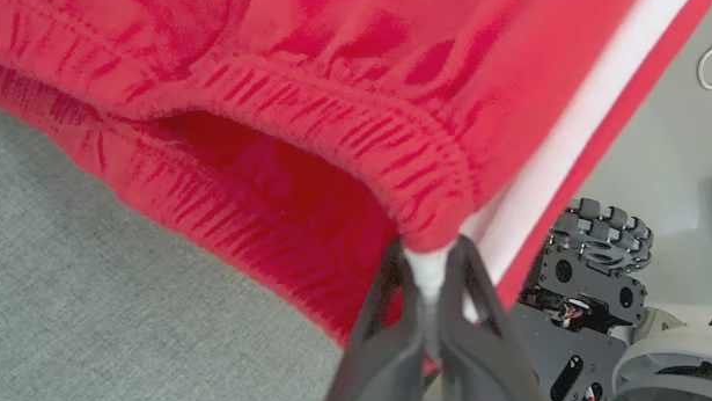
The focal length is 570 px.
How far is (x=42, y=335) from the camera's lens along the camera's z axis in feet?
0.64

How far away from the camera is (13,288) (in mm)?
190

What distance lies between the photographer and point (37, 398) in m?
0.19

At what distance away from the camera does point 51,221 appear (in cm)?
19.3

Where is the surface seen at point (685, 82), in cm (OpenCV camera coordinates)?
(29.2, -10.4, 46.9)

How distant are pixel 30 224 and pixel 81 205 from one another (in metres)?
0.01

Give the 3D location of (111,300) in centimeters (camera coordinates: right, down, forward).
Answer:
(-8.2, 3.3, 20.1)

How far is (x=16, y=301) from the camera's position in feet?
0.62

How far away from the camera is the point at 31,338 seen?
0.19 metres

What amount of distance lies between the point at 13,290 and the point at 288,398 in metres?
0.10

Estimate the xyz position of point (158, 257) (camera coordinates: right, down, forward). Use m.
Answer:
(-0.068, 0.020, 0.206)

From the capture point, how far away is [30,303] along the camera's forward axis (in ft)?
0.63

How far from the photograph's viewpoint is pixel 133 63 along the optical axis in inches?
5.93

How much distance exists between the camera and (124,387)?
204 mm
